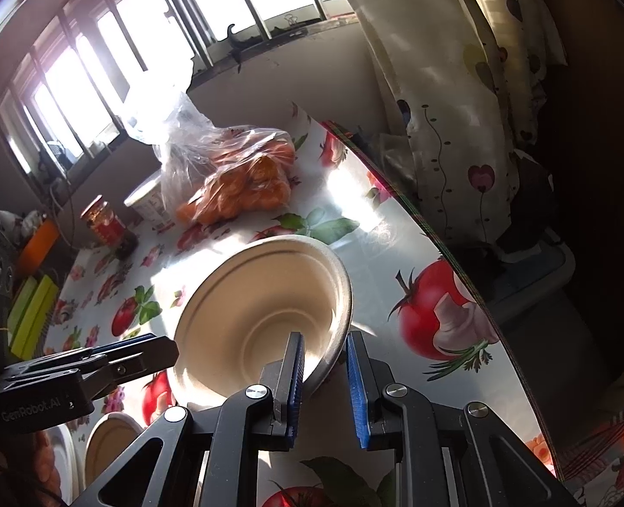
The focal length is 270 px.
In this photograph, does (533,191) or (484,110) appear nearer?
(484,110)

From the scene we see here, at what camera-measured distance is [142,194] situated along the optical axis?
1.265 feet

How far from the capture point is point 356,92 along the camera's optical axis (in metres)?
0.528

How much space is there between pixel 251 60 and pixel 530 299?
0.798 metres

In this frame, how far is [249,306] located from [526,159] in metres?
0.602

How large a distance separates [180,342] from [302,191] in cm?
23.1

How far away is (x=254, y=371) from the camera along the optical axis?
0.571 ft

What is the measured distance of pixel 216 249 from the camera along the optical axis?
0.318 m

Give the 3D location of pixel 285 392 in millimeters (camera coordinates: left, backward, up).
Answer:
(9, -78, -45)

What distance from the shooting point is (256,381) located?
0.167 m

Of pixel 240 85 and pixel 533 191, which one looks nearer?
pixel 533 191

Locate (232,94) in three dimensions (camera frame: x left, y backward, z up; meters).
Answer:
(0.179, -0.504, 0.359)

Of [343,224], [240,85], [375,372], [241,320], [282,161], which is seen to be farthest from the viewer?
[240,85]

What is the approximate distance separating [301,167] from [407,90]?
19.5cm

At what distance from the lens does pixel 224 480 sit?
0.041 meters

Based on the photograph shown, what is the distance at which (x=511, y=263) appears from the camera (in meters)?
0.469

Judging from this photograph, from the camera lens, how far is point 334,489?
105 mm

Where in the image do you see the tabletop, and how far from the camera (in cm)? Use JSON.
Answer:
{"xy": [374, 236], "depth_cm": 22.2}
